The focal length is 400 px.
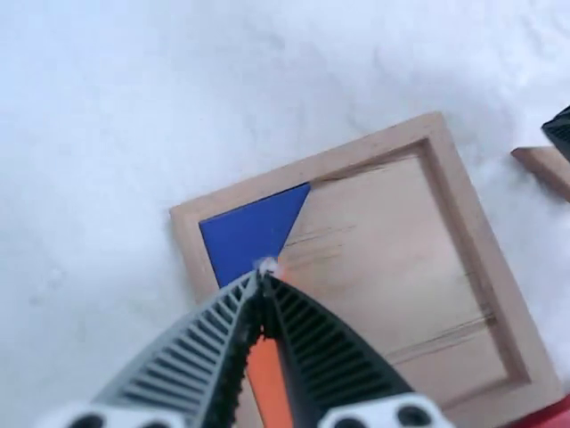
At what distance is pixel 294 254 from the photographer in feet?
0.544

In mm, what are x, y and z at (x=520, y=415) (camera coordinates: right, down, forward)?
(88, 74, 149)

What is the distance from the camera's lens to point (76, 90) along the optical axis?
180 millimetres

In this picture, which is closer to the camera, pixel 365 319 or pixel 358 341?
pixel 358 341

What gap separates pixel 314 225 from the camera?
0.550ft

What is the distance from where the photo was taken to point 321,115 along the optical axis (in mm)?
177

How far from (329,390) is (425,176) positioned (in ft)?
0.371

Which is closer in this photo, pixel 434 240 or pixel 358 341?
pixel 358 341

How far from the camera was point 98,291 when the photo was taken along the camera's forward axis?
16.4cm

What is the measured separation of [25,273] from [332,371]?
140 millimetres

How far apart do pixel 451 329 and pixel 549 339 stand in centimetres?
4.0

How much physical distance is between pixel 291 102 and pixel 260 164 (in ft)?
0.104

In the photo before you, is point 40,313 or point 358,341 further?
point 40,313

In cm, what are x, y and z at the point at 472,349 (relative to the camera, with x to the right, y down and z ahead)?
(7.4, 5.3, 15.9)

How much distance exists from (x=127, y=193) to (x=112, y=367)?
0.070 meters

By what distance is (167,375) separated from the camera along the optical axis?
87 millimetres

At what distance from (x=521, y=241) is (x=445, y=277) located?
0.119ft

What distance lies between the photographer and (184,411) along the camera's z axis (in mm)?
79

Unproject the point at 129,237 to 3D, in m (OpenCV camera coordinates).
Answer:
(-0.065, 0.010, 0.168)

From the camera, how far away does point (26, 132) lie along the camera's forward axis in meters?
0.176

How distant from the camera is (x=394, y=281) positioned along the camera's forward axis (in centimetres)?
16.4
